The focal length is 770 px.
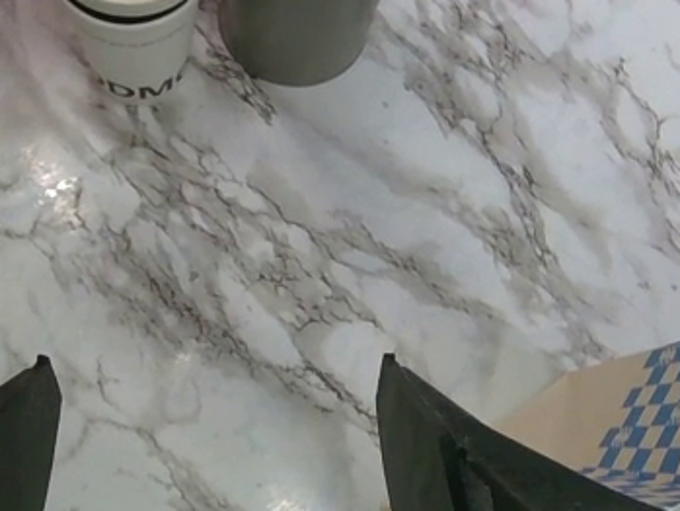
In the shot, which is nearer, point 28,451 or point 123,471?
point 28,451

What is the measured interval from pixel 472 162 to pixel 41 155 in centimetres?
28.9

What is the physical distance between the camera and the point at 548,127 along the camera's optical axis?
559mm

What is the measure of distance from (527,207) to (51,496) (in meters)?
0.357

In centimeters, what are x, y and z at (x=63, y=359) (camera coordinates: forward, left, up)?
(44.6, 16.8, -6.3)

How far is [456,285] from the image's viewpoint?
1.672 feet

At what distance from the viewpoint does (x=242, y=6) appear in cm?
47.6

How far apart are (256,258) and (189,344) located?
0.070 m

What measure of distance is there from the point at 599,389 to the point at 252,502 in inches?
8.07

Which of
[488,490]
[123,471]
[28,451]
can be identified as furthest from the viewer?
[123,471]

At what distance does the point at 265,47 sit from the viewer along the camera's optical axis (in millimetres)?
496

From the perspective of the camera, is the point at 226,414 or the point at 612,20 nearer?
the point at 226,414

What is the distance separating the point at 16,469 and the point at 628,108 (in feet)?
1.787

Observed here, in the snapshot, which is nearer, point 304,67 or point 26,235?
point 26,235

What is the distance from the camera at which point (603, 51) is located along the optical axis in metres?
0.588

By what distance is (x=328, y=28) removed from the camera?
477mm

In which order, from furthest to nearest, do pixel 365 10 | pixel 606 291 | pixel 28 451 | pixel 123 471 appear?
pixel 606 291 > pixel 365 10 > pixel 123 471 > pixel 28 451

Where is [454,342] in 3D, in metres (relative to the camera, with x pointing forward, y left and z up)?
(0.498, -0.072, -0.055)

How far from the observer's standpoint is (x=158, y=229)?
48.3 cm

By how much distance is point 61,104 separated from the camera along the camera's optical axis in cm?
49.6

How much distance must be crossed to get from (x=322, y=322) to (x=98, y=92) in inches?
8.46

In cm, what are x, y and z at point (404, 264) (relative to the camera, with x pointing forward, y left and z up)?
(50.7, -4.1, -0.6)

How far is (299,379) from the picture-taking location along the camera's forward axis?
18.54 inches
